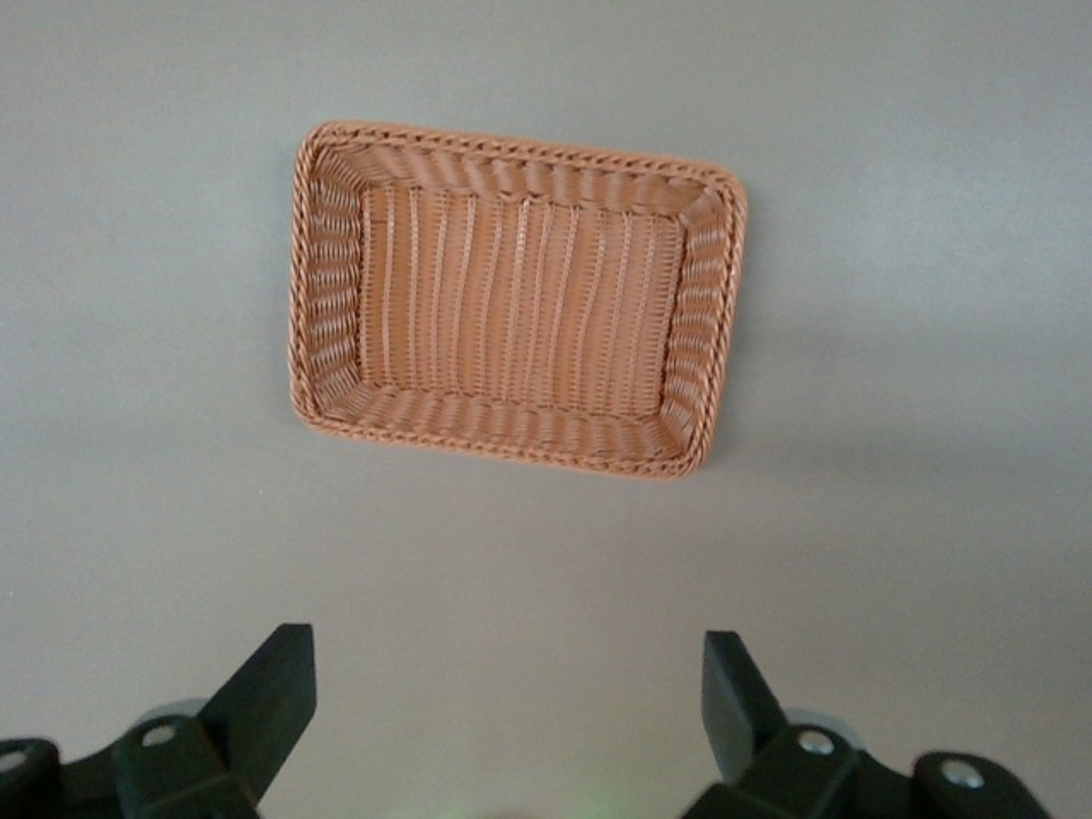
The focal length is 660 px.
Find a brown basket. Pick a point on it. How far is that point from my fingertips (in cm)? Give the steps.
Where the fingertips would meet: pixel (509, 666), depth ~ 16.4 cm
Brown basket: pixel (521, 299), depth ~ 55.6 cm
Ahead = object depth - fingertip depth = 55.6 - 16.4 = 39.2 cm
Right of the fingertips ~ -1.5 cm
Down from the fingertips ~ -16.1 cm
Straight-line distance = sqrt(ahead**2 + right**2 + down**2) = sqrt(39.2**2 + (-1.5)**2 + (-16.1)**2) = 42.4 cm
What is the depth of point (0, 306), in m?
0.579
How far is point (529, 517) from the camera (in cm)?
59.5
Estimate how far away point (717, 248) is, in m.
0.496
